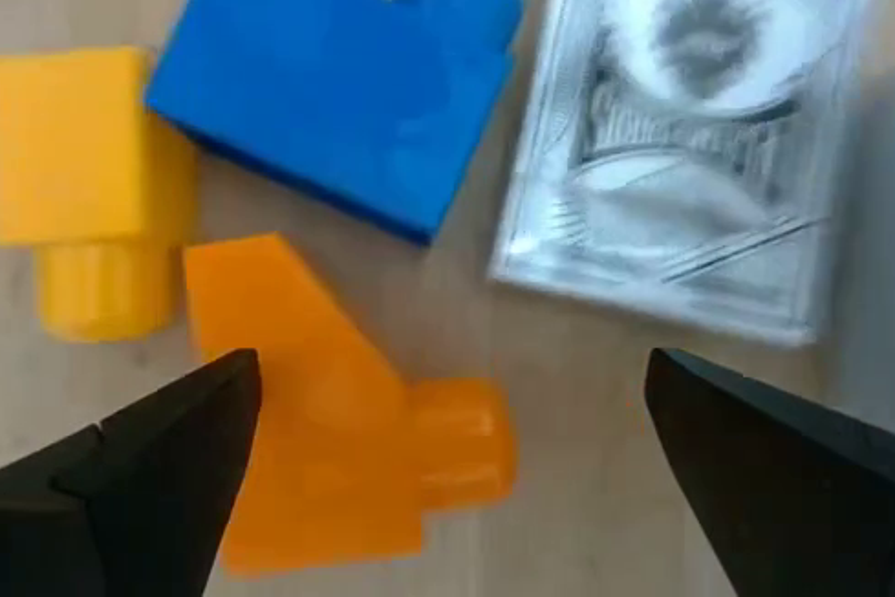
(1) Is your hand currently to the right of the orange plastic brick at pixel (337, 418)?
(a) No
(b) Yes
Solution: (b) Yes
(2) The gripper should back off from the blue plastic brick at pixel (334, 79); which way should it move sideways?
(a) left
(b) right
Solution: (b) right
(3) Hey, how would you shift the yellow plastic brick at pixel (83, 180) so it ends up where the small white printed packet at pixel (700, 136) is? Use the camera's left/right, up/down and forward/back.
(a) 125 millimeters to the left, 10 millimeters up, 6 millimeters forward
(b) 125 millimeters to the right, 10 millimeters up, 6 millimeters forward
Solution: (b) 125 millimeters to the right, 10 millimeters up, 6 millimeters forward
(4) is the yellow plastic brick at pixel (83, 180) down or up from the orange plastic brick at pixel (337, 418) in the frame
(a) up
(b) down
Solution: (a) up
